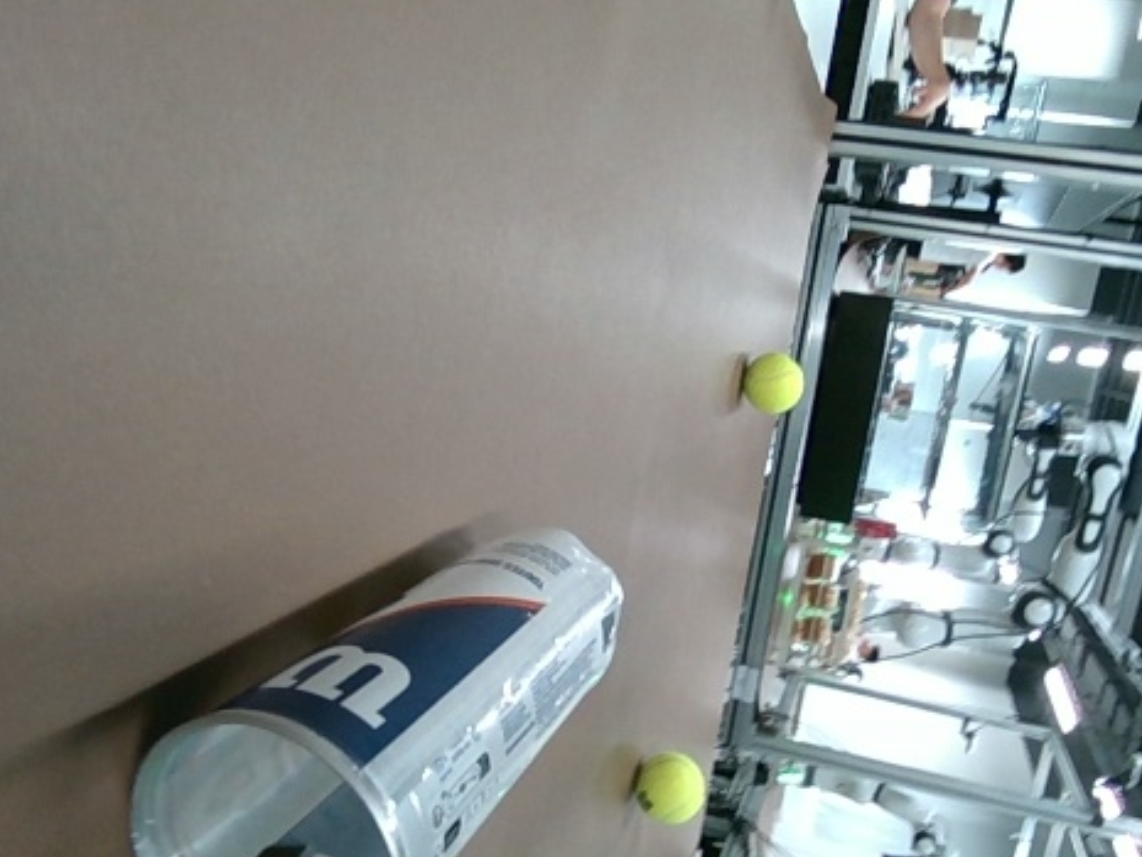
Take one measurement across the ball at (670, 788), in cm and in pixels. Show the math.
True size ~ 6.5 cm
Endpoints: (662, 822), (678, 755)
Apparent size = sqrt((678 - 662)**2 + (822 - 755)**2) = 69 px
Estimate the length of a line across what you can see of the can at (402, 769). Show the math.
True size ~ 6.7 cm
Endpoints: (329, 646), (453, 855)
Apparent size = sqrt((453 - 329)**2 + (855 - 646)**2) = 243 px
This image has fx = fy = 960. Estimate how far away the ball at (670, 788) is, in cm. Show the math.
Depth = focal length * true size / apparent size = 960 * 6.5 / 69 = 90.4 cm
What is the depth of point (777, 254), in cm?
111.7
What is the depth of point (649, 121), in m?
0.540
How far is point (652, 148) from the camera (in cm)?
55.6
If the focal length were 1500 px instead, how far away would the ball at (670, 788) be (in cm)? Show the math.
Depth = focal length * true size / apparent size = 1500 * 6.5 / 69 = 141.3 cm
